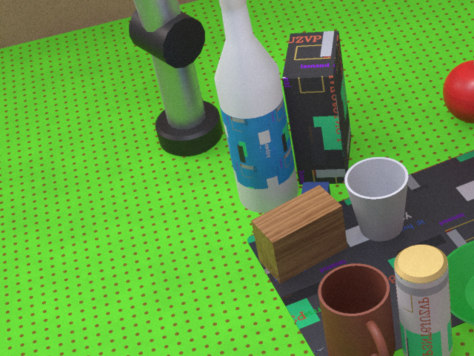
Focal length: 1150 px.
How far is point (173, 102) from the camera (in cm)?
150.3
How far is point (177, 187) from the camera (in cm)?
149.8
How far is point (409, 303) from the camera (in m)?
1.150
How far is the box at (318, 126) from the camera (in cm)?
144.3
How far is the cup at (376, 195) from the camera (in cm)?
135.8
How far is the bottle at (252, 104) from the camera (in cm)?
135.1
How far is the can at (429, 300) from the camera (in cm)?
112.8
